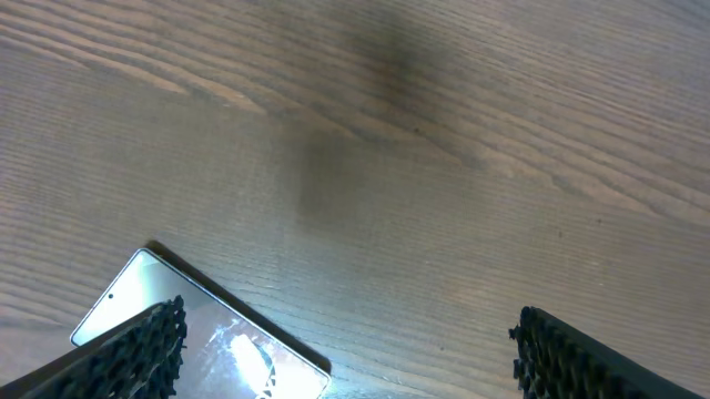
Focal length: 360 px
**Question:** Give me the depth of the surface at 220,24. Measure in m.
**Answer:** About 0.280 m.

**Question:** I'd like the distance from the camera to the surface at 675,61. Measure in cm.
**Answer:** About 33.4 cm.

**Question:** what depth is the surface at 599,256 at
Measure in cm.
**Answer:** About 30.2 cm.

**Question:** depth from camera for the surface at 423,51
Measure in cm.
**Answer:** About 30.1 cm.

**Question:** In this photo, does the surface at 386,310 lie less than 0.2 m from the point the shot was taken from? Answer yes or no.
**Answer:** No.

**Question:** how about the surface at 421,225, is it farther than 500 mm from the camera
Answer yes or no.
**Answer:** No.

